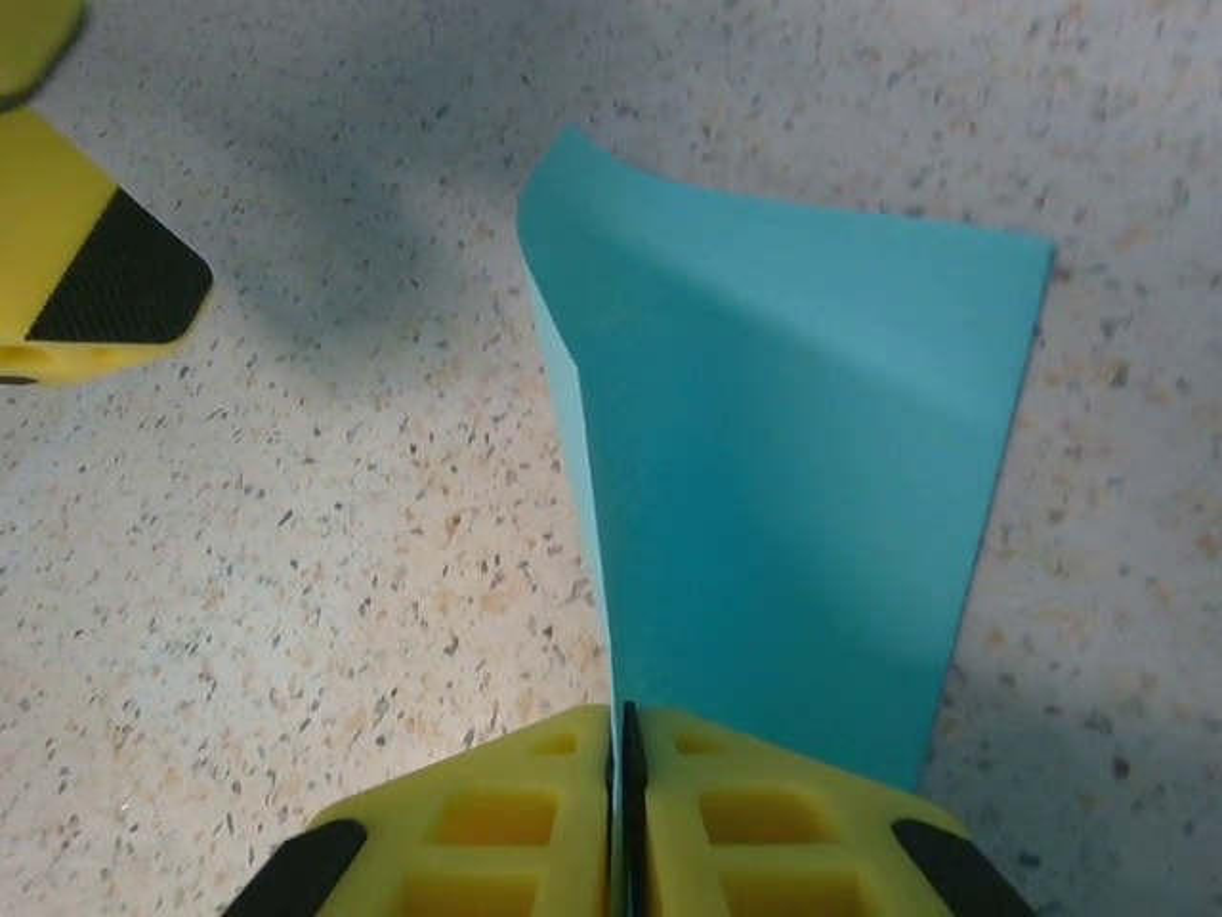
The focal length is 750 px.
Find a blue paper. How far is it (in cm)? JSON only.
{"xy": [787, 381], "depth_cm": 13.4}
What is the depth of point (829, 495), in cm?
12.3
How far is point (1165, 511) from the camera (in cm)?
10.4
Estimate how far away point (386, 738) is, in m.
0.138
